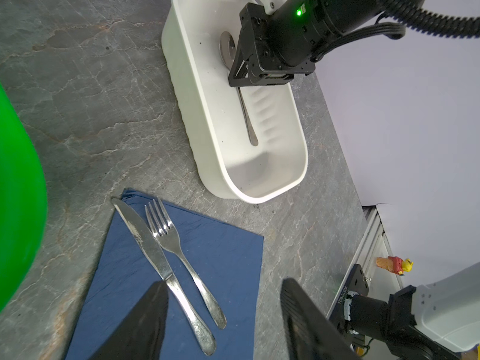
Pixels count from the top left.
Suppose you list the objects from nearest to farthest relative to the camera. Is the spoon at pixel [247, 118] listed earlier than the fork at pixel [175, 246]? Answer: no
If this image were a map with north pointing down, which of the fork at pixel [175, 246] or the spoon at pixel [247, 118] would lie further north? Answer: the fork
To set a cup at the far right of the pair in the image, next to which object should it go, the knife at pixel [156, 255] or the spoon at pixel [247, 118]? Answer: the spoon
Which side of the spoon at pixel [247, 118] is its far side from the gripper, left or right, as the camera sees it? Answer: right
Would the camera flash's light be weaker by the time it reached the spoon at pixel [247, 118] than at the knife at pixel [156, 255]? Answer: yes
